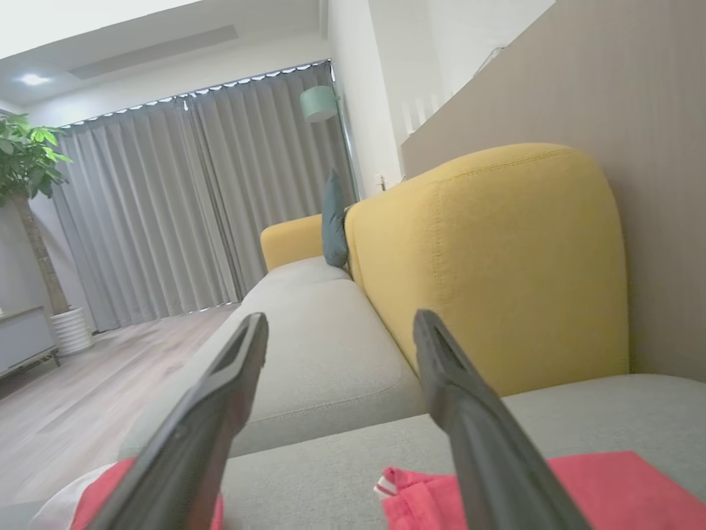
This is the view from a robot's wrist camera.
what's the real distance pixel column 227, row 44 to pixel column 452, row 54
Use meters. Roughly is fine. Leave out the unit.
2.6
Is it more than 1.8 m from the camera to pixel column 227, row 44?
yes
Estimate depth: pixel column 452, row 54. Use meters. Roughly is fine. Leave out the unit.
1.6
Which has the larger distance to the camera, pixel column 372, row 359 or pixel column 13, row 20?
pixel column 13, row 20
What's the distance from my viewpoint to pixel column 582, row 361? Use meters. Roughly is fine. Leave out the unit.
0.5
What's the camera's distance to pixel column 148, row 347? Use meters. Roughly is fine. Leave out the unit.
2.6
How far is pixel column 372, row 359 to pixel column 582, row 361? Use meters. Roughly is fine. Leave out the unit.
0.3
distance from camera to pixel column 119, row 267? Use meters. Roughly is fine. Leave out the unit.
3.6
